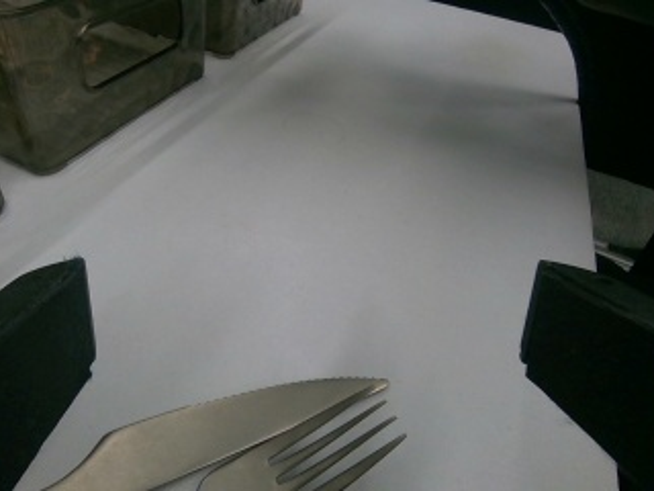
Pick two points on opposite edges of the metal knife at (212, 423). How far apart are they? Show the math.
Real size ≈ 1.8 cm
Edge pixels: (206, 403), (224, 458)
Apparent size = √((224 - 206)² + (458 - 403)²) = 58 px
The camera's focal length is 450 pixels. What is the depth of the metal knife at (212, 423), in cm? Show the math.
Distance = focal length × real size / apparent size = 450 × 1.8 / 58 = 14.0 cm
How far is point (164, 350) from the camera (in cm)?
16.3
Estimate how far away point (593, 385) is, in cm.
7.0
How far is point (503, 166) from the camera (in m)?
0.280
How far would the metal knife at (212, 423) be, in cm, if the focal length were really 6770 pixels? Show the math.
Distance = focal length × real size / apparent size = 6770 × 1.8 / 58 = 210.1 cm
